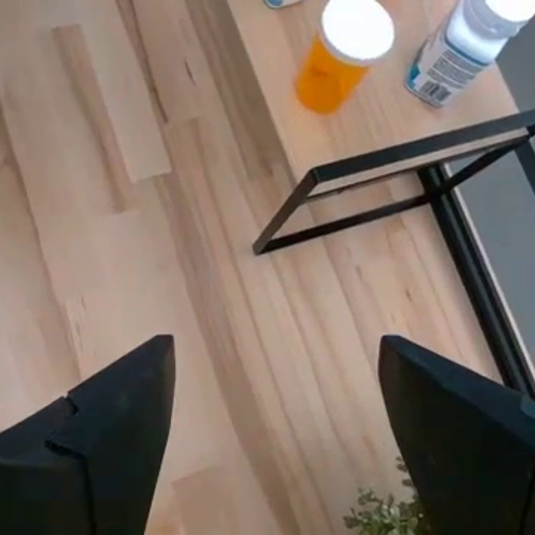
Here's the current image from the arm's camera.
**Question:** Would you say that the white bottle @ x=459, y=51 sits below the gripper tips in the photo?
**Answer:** No.

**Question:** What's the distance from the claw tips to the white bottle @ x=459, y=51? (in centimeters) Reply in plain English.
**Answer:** The straight-line distance between the gripper tips and the white bottle @ x=459, y=51 is 28.7 centimeters.

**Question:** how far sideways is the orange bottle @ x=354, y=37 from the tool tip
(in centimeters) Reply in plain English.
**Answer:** Laterally, the orange bottle @ x=354, y=37 lies away from the gripper tips by 5.7 centimeters right.

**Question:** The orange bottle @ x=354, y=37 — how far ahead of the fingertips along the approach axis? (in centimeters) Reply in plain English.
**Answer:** Along where the gripper points, the separation between its tips and the orange bottle @ x=354, y=37 is 21.4 centimeters.

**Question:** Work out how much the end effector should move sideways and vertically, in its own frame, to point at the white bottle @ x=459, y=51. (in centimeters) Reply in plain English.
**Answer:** To center the white bottle @ x=459, y=51 on the tool axis, the gripper moves 13.2 centimeters right and 7.9 centimeters up.

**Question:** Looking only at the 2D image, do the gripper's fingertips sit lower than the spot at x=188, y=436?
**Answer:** No.

